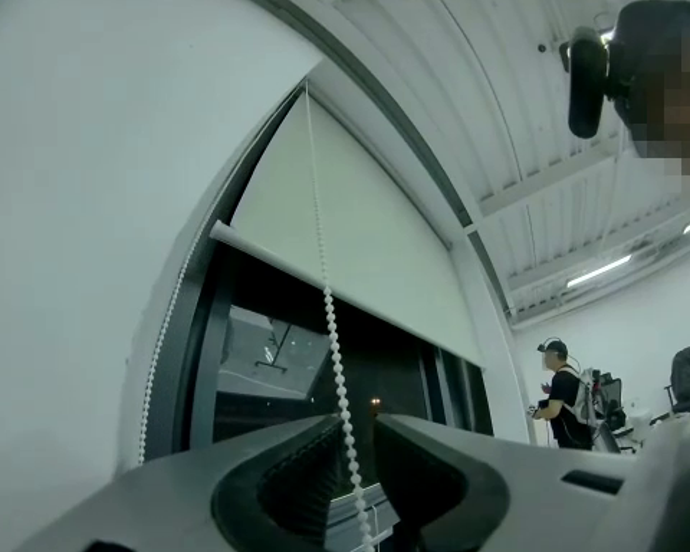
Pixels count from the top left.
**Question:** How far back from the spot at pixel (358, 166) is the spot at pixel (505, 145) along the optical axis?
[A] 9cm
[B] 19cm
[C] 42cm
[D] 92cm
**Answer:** [C]

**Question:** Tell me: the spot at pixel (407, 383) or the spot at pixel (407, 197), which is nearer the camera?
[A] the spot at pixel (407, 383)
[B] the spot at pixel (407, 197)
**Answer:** [A]

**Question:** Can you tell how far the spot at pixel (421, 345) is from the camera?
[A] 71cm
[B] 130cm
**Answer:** [A]

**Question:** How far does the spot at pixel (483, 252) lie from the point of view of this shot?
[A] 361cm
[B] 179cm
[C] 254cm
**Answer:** [B]

